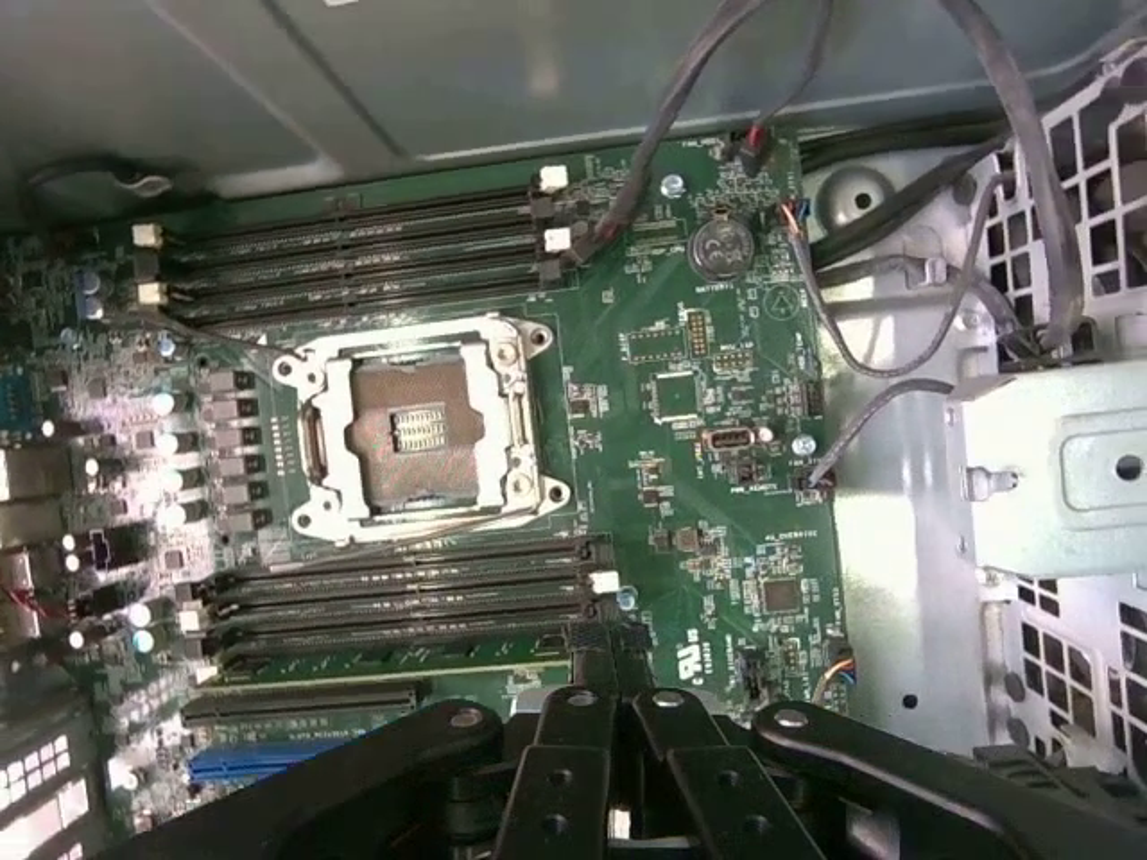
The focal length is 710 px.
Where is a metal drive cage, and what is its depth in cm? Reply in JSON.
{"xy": [1058, 468], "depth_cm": 16.3}
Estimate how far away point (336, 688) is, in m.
0.261
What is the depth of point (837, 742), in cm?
9.5
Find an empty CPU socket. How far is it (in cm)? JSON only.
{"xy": [418, 432], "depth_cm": 25.5}
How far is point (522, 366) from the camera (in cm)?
24.8
